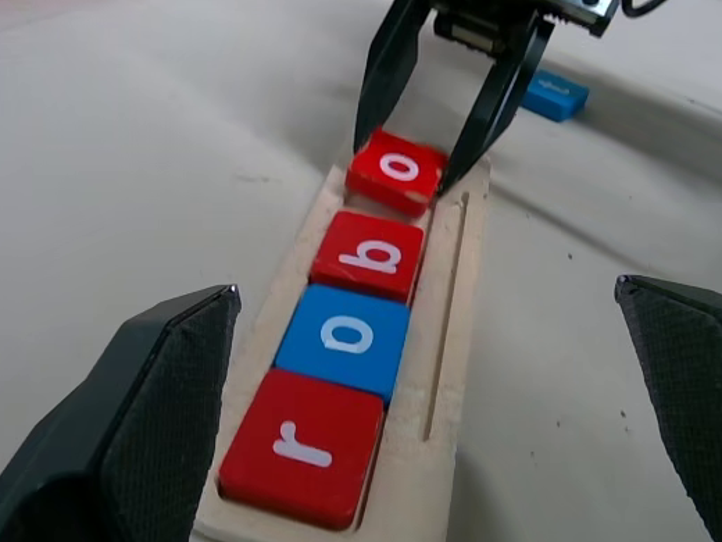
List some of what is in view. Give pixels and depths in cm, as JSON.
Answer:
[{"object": "wooden tray", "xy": [454, 353], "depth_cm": 16.0}]

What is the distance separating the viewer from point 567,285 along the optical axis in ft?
0.61

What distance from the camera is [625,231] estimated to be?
212 mm

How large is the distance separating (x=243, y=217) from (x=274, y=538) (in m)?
0.11

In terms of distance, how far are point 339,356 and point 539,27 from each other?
0.494ft

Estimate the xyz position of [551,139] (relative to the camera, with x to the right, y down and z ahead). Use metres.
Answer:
(0.092, -0.063, 0.258)

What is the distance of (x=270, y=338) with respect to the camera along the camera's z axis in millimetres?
157

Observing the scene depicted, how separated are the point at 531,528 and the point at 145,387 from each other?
100mm

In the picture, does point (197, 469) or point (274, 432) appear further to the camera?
point (274, 432)

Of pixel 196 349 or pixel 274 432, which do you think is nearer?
pixel 196 349

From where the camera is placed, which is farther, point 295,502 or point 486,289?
point 486,289

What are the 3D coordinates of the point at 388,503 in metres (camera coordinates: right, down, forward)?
(0.006, 0.054, 0.127)

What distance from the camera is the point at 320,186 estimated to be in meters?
0.21

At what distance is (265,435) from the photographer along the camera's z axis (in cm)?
12.7

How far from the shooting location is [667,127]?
0.923 ft

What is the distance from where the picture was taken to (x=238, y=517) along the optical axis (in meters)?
0.12

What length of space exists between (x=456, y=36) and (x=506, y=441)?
6.48 inches

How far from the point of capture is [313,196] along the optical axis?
8.22 inches
